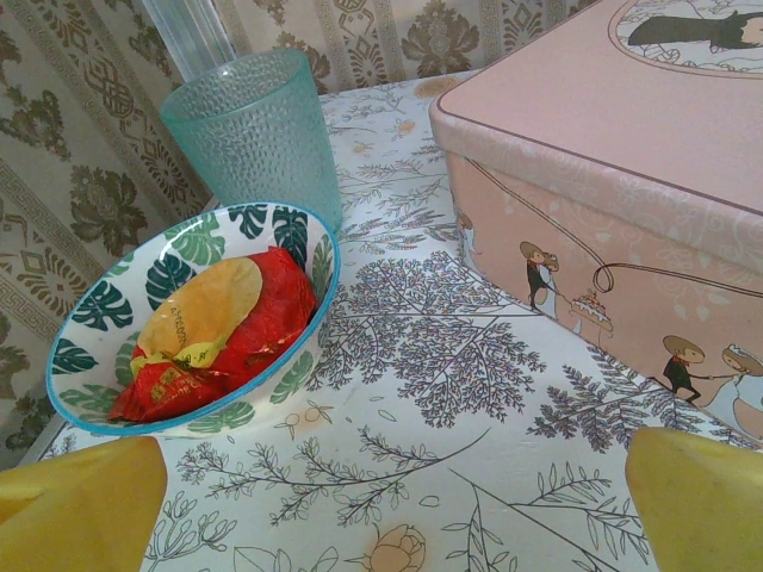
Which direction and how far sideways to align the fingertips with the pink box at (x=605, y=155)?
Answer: Should be 6.2 cm to the right.
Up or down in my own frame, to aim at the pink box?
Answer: Looks like up.
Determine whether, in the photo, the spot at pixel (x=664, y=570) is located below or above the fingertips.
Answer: In the photo, the spot at pixel (x=664, y=570) is below the fingertips.
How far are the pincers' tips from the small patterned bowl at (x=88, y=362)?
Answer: It measures 15.7 cm.
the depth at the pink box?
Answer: 13.6 cm.
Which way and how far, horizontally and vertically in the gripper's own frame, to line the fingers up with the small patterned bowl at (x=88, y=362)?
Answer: Move 12.4 cm to the left and 3.9 cm down.
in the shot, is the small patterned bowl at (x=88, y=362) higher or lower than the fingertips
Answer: The small patterned bowl at (x=88, y=362) is higher in the shot.
